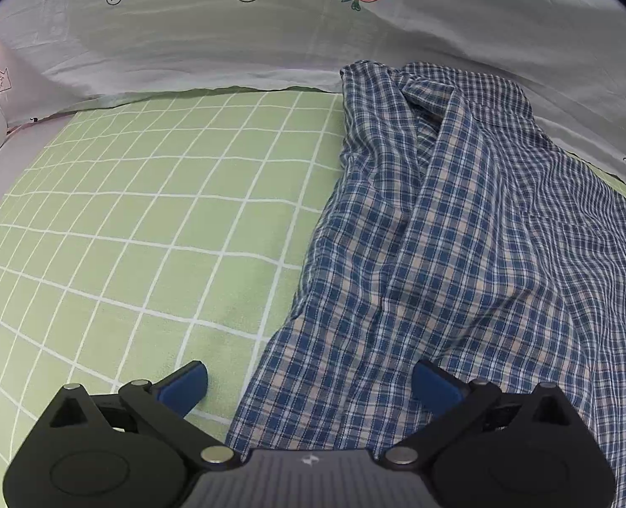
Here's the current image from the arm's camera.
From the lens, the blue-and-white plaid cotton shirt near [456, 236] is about 5.6 inches away.
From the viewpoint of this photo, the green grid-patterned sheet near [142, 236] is 7.7 inches away.
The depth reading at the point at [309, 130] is 10.4 inches.
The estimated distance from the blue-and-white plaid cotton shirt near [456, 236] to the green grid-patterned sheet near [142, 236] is 7.7 inches.
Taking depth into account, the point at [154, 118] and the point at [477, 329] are 14.2 inches apart.
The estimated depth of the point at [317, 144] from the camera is 9.9 inches.
